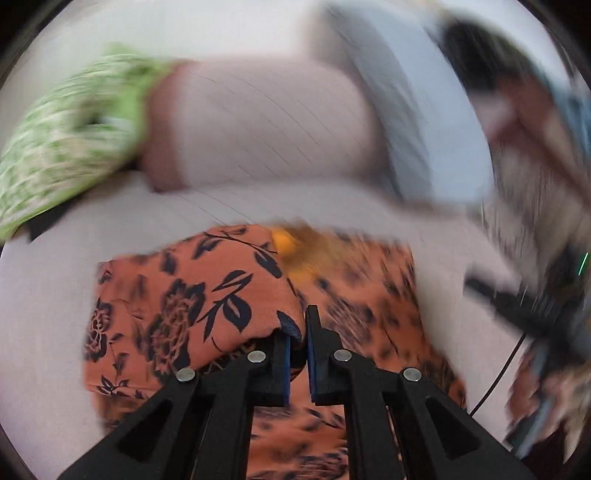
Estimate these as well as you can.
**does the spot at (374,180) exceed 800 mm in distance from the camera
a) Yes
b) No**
b) No

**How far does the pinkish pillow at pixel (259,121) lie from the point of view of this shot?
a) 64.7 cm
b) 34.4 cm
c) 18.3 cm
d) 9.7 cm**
b) 34.4 cm

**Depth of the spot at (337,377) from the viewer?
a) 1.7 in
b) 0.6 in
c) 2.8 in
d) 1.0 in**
c) 2.8 in

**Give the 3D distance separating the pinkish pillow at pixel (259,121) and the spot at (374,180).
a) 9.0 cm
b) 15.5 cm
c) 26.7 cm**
c) 26.7 cm

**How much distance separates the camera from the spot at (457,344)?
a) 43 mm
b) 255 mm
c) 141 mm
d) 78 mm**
b) 255 mm

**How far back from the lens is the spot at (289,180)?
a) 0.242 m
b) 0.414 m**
b) 0.414 m

